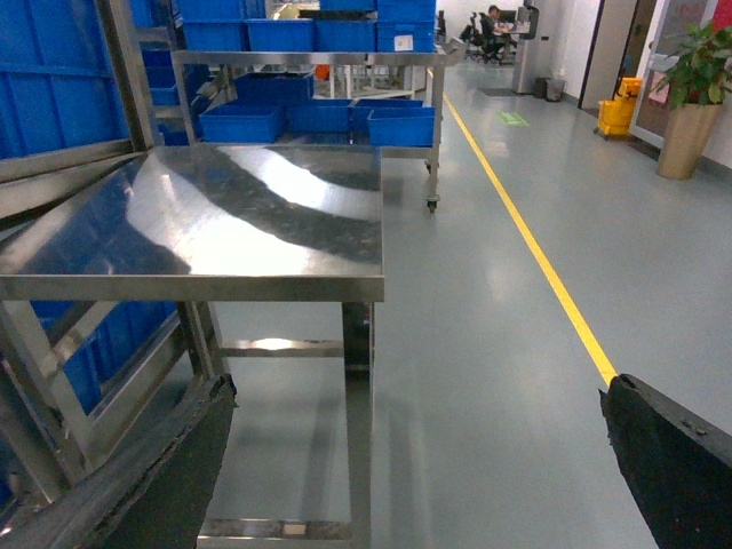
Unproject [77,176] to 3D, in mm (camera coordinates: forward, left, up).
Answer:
(833, 539, 195)

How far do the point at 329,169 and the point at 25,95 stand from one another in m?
0.55

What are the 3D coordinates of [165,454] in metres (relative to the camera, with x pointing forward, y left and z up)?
(0.073, 0.033, -0.027)

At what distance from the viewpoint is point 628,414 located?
0.297ft

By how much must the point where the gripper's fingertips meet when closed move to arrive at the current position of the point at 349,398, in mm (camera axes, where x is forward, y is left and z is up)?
(571, 44, -146)

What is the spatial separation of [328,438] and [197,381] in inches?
17.86

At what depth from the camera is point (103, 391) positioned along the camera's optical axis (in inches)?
41.70

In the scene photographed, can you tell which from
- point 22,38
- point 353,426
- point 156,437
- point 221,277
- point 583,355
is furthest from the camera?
point 583,355

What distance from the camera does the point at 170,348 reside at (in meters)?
1.31

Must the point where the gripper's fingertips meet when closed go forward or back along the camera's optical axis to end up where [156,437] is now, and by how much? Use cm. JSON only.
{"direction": "back", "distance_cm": 2.4}

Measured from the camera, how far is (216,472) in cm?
9.3

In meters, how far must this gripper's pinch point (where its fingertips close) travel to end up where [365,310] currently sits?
0.49

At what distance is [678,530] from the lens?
0.08m

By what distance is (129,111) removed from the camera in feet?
3.38

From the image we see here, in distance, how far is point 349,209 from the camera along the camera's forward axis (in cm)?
75.1

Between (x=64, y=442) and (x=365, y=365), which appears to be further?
(x=64, y=442)

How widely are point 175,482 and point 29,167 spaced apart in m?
0.91

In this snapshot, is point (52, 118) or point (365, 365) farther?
point (52, 118)

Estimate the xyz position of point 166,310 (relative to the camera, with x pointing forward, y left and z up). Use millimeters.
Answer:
(1405, 634, -83)

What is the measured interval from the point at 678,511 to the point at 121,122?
1.28 m

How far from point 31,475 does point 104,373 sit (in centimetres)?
37.7

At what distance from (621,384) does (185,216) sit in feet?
2.42

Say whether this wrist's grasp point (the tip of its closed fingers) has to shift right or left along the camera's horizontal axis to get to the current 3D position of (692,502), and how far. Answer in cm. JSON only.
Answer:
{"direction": "right", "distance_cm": 4.4}

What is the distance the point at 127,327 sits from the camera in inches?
46.71

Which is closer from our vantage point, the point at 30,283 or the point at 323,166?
the point at 30,283

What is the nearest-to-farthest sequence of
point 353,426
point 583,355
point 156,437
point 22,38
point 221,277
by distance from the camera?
point 156,437 → point 221,277 → point 353,426 → point 22,38 → point 583,355

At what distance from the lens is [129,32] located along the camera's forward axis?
964 mm
